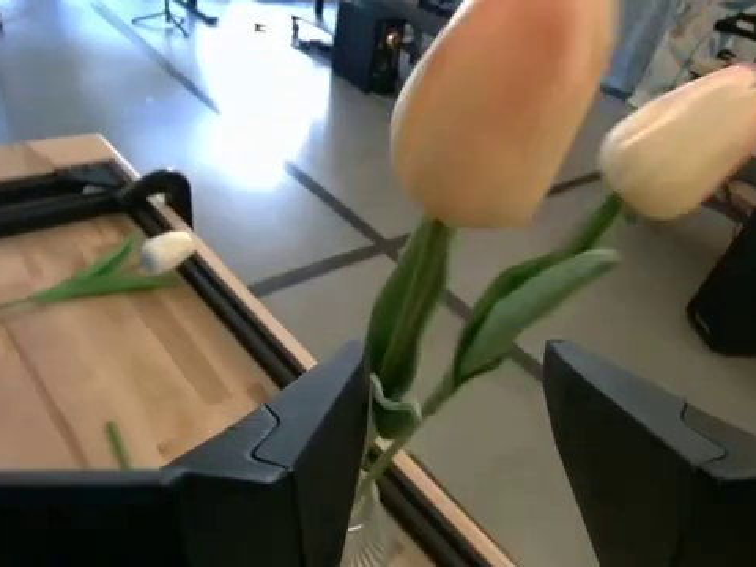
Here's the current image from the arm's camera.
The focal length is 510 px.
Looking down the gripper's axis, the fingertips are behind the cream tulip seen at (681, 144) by 4.2 centimeters.
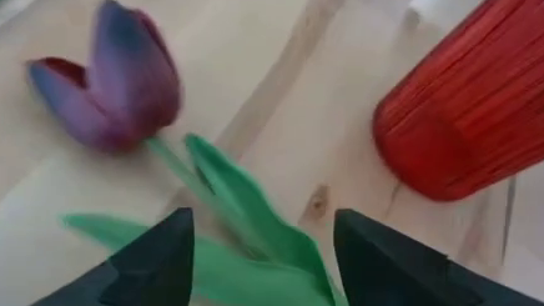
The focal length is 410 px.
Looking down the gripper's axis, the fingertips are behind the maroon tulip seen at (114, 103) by 2.6 centimeters.
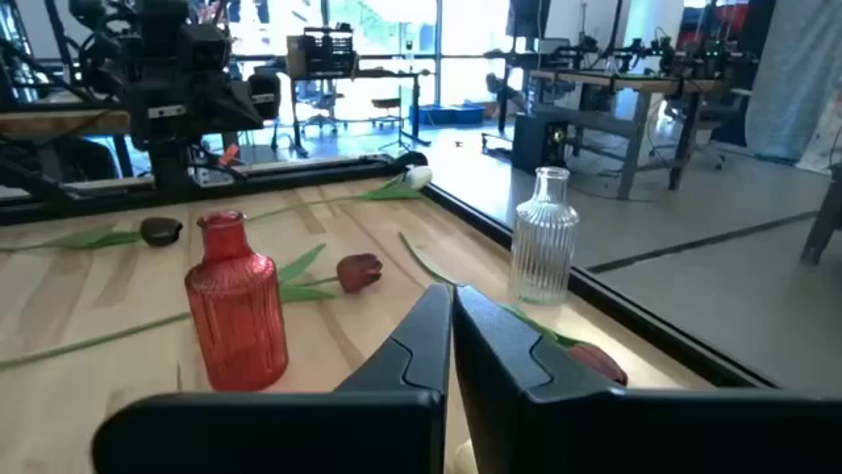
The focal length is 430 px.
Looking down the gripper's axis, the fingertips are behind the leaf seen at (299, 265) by 30.5 centimeters.
